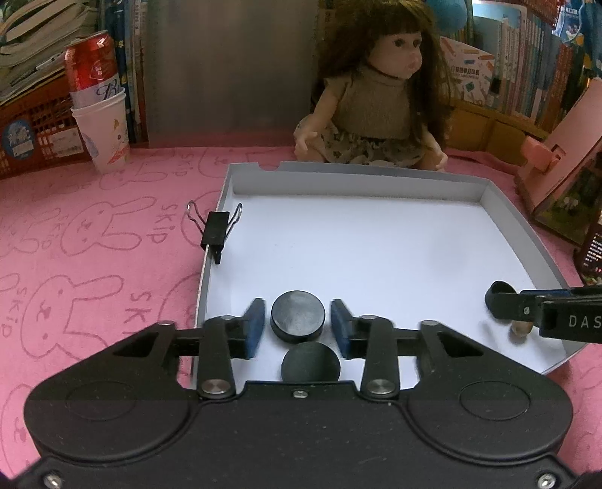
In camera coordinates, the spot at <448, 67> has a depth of 32.3 cm.
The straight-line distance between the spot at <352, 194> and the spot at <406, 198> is 6.2 cm.
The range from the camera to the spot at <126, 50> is 25.5 cm.
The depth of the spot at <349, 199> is 27.4 cm.
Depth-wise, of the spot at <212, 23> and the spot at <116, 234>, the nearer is the spot at <116, 234>.
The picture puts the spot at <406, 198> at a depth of 28.5 cm.
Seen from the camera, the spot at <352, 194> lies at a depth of 27.7 cm.
